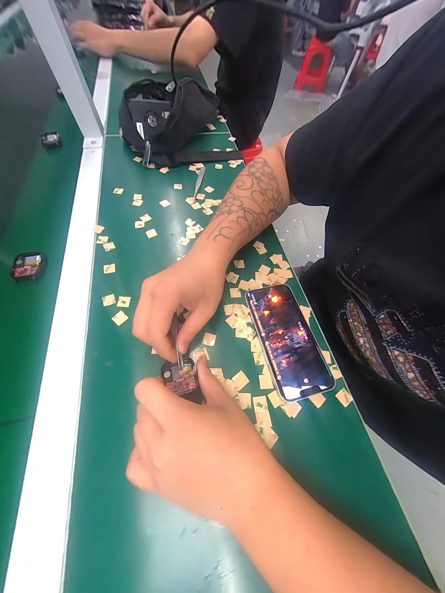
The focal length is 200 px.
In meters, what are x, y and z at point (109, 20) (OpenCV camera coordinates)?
(-0.560, -1.366, 0.965)

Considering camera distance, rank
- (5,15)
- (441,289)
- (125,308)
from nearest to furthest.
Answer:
(441,289), (125,308), (5,15)

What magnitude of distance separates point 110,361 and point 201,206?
0.962ft

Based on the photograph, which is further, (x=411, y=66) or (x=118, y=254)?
(x=118, y=254)

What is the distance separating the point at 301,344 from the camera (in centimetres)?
24.6

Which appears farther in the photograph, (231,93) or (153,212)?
(231,93)

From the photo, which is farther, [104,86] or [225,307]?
[104,86]

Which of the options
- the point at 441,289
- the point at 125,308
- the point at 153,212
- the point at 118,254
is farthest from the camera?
the point at 153,212

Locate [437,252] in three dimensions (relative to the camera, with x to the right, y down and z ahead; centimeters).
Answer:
(16.4, -3.3, 15.0)

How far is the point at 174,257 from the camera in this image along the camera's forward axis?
305 millimetres

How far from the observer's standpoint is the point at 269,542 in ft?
0.441

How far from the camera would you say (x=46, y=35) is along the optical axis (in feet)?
1.059

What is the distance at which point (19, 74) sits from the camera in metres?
0.859

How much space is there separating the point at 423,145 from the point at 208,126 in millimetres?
503

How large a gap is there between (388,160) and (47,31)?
55.3cm

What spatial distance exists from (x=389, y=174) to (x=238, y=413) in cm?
26.2

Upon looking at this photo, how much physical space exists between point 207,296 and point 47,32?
522 mm

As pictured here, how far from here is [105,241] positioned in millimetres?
308

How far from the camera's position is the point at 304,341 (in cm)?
24.8

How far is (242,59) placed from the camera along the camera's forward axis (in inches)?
27.24

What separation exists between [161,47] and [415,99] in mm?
987

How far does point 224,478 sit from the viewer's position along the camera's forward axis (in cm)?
14.3

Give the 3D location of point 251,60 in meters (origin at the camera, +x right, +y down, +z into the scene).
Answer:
(0.106, -0.858, 0.710)
